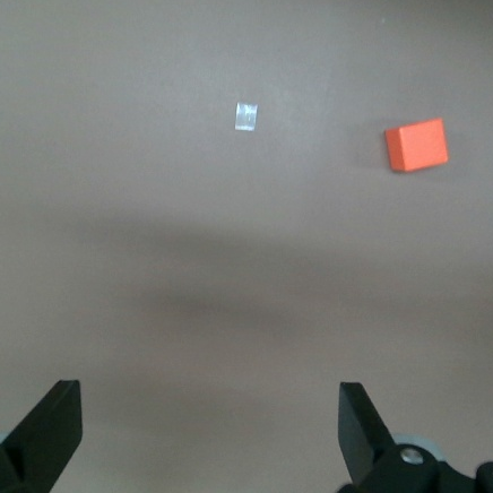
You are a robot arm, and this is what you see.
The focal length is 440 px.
Q1. Lateral offset, tool tip to the orange cube located at (417, 145)?
[a] right by 20.9 cm
[b] left by 20.9 cm
A1. [a] right by 20.9 cm

Q2. Do the fingers need to come up or go down in the wrist cam's view to aim at the orange cube located at (417, 145)?
[a] up
[b] down
A2. [a] up

Q3. Along the approach direction, how far must the gripper still advance to reach the orange cube located at (417, 145)?
[a] 33.4 cm
[b] 3.4 cm
[c] 7.3 cm
[d] 15.6 cm
A3. [a] 33.4 cm

